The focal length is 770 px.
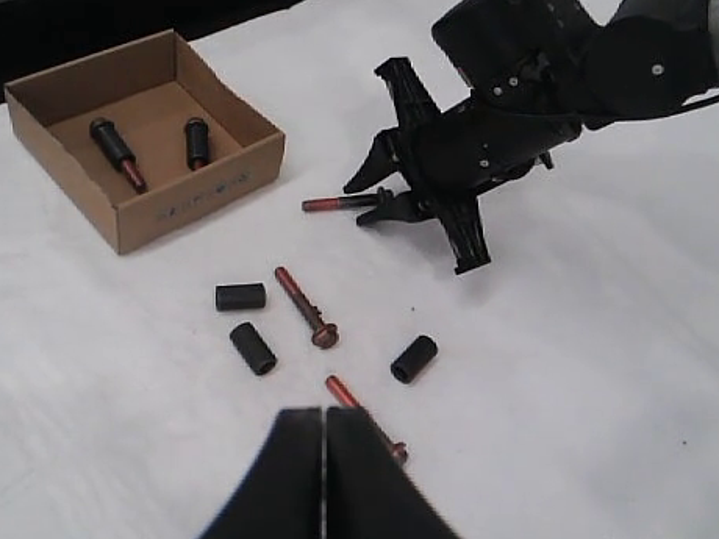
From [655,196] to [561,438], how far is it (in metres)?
0.272

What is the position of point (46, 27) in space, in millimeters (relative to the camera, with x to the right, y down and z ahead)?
(-260, -201, 630)

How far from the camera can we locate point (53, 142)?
52.4 cm

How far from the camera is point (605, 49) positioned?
1.341 ft

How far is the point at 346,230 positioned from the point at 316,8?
0.921 feet

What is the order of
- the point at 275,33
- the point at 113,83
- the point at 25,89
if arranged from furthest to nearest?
1. the point at 275,33
2. the point at 113,83
3. the point at 25,89

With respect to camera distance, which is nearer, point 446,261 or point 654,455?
point 654,455

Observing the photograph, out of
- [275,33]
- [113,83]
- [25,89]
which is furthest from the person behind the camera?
[275,33]

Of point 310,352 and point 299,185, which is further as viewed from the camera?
point 299,185

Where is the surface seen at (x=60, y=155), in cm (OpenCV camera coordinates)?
(-20.7, -7.9, 52.5)

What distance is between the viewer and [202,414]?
0.474 metres

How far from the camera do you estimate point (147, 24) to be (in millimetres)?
700

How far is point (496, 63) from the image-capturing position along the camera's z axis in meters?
0.432

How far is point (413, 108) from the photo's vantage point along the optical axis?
513mm

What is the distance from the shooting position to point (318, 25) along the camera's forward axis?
2.423ft

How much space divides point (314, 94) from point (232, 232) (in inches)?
7.01

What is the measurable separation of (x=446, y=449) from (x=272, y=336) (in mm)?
134

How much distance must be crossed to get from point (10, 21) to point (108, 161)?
147mm

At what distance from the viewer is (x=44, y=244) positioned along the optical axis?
524 mm

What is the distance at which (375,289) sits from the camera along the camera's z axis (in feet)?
1.843

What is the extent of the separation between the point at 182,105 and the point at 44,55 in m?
0.131

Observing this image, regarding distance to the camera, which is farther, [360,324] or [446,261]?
[446,261]

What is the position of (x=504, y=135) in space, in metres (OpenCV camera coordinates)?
(0.085, -0.080, 0.461)
